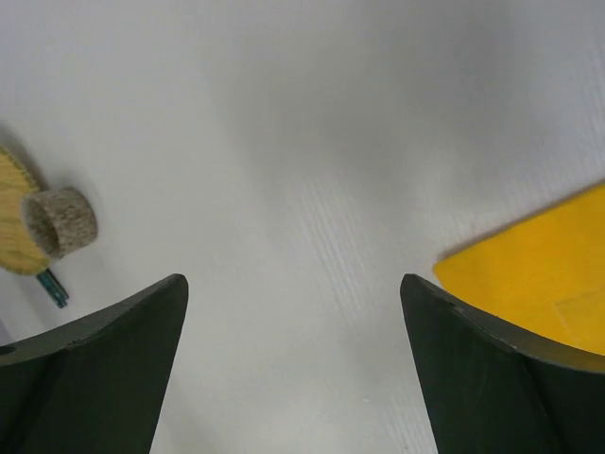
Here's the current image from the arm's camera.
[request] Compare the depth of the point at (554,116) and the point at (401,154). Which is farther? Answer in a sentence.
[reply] My answer is the point at (401,154).
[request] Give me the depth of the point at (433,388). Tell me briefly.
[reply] Maybe 4.6 in.
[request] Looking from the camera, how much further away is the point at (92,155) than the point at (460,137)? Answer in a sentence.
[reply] It's 6.7 in farther away.
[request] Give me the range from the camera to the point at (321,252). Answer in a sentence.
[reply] That's 9.9 in.
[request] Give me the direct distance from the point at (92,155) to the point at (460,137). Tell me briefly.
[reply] roughly 13.0 in
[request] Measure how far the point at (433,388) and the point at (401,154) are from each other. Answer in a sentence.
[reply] That's roughly 4.9 in.
